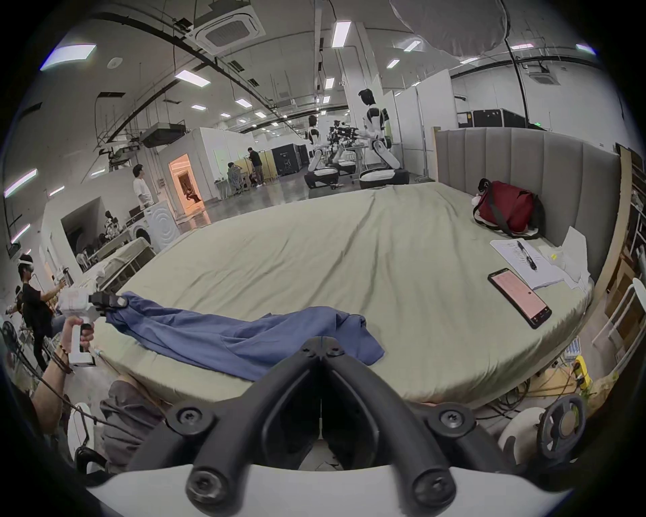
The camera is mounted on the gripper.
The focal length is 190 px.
Operator: Please report the distance between the lens and point (398, 130). Give it in centimetres. Reply in plain English.
Robot: Measured from the camera, point (398, 130) is 328.8 centimeters away.
Operator: Please report the distance between the lens and point (433, 140). Give it in centimetres. Reply in plain English.
Robot: Measured from the camera, point (433, 140) is 94.5 centimeters away.
Operator: Please report the distance between the lens and the crumpled blue cotton short-sleeved shirt seen at (245, 336). Give it in centimetres. Reply in plain English.
Robot: Measured from the camera, the crumpled blue cotton short-sleeved shirt seen at (245, 336) is 29.7 centimeters away.
